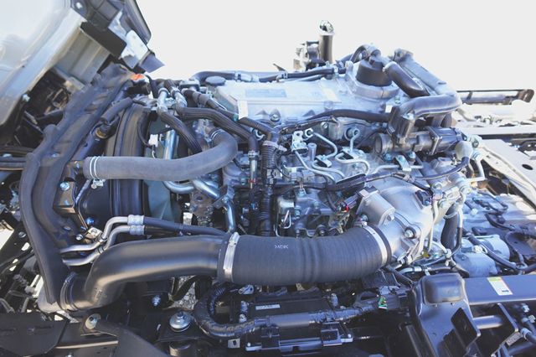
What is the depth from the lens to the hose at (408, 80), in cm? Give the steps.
Edges: (386, 63), (422, 96)
Real size across the view ≈ 11.4 cm
Size in pixels = √((422 − 386)² + (96 − 63)²) = 49 px
Focal length ≈ 300 px
Distance from the camera = focal length × real size ÷ size in pixels = 300 × 11.4 ÷ 49 = 69.8 cm
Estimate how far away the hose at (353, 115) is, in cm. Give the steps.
Edges: (313, 115), (388, 119)
Real size across the view ≈ 16.9 cm
Size in pixels = √((388 − 313)² + (119 − 115)²) = 75 px
Distance from the camera = focal length × real size ÷ size in pixels = 300 × 16.9 ÷ 75 = 67.6 cm
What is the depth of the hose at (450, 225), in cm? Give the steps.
Edges: (452, 205), (448, 249)
Real size across the view ≈ 9.7 cm
Size in pixels = √((452 − 448)² + (249 − 205)²) = 44 px
Distance from the camera = focal length × real size ÷ size in pixels = 300 × 9.7 ÷ 44 = 66.1 cm
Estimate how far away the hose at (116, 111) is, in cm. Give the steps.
Edges: (100, 121), (130, 97)
Real size across the view ≈ 8.7 cm
Size in pixels = √((130 − 100)² + (121 − 97)²) = 38 px
Distance from the camera = focal length × real size ÷ size in pixels = 300 × 8.7 ÷ 38 = 68.7 cm
